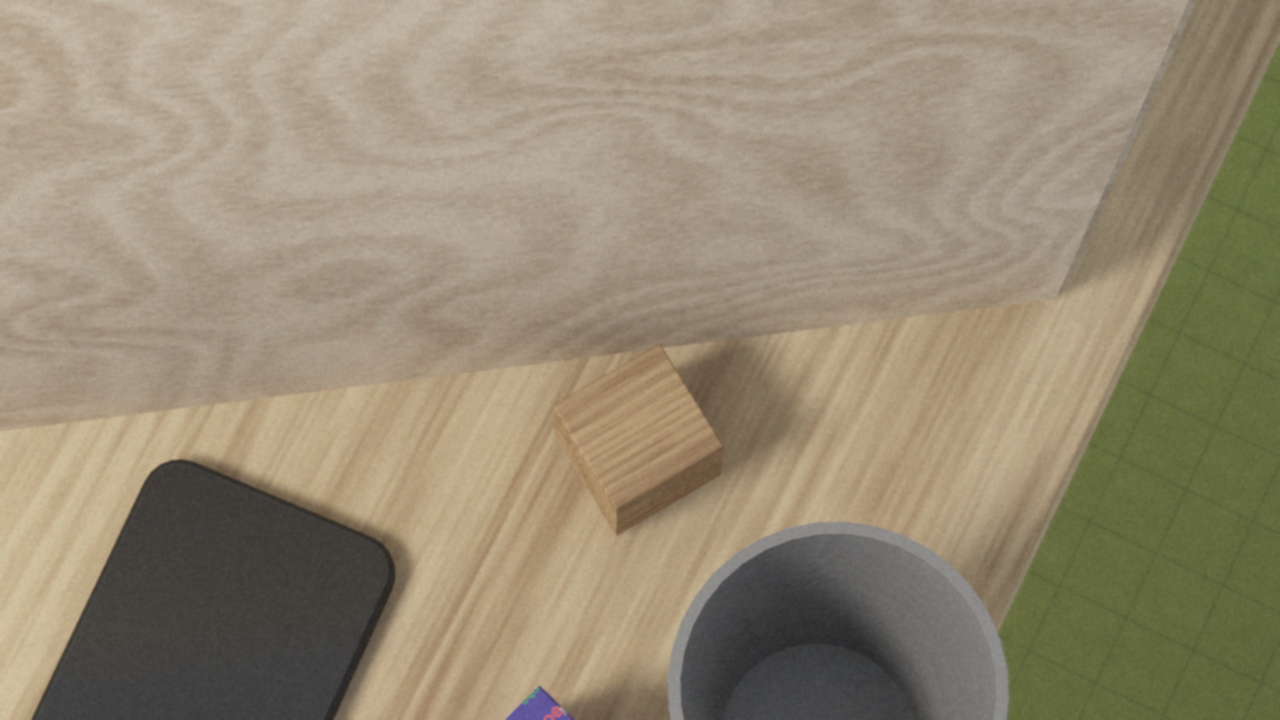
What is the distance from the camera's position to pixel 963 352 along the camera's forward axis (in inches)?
37.72

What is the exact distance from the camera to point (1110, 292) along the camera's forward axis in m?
0.963

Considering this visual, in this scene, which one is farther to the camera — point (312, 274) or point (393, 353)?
point (393, 353)

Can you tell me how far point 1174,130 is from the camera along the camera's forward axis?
975 mm

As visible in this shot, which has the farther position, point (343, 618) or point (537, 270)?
point (343, 618)

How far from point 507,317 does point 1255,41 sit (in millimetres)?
229

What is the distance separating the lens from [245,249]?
82.5 centimetres

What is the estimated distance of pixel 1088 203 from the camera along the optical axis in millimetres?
880

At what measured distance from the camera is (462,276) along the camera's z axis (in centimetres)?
86.9

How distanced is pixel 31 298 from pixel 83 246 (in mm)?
39

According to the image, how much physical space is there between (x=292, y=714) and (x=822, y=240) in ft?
0.611

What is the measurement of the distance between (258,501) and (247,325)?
0.228ft

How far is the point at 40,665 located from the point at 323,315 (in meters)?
0.129

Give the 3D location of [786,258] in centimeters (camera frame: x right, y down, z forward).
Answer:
(3.7, -2.5, 89.1)

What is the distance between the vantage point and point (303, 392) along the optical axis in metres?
0.952

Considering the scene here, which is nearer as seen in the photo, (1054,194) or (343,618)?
(1054,194)

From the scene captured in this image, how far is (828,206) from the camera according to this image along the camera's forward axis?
2.799 ft

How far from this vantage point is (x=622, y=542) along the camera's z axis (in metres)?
0.943

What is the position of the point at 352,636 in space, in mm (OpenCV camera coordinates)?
(-75, 72, 928)

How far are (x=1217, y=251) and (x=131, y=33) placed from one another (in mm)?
1083

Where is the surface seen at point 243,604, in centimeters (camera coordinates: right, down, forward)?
(-10.3, 6.4, 93.0)
